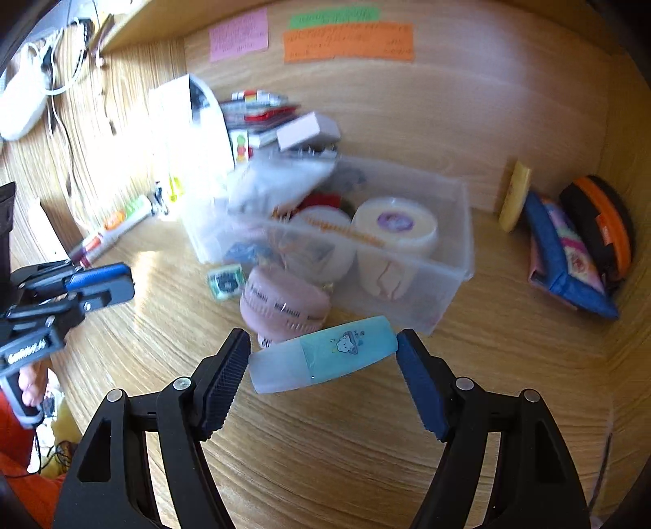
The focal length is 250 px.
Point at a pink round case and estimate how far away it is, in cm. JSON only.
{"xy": [282, 307], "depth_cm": 15.5}
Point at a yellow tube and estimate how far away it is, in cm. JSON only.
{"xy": [515, 195], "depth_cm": 25.4}
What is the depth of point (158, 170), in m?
0.398
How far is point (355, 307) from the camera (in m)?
0.206
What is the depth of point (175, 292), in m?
0.236
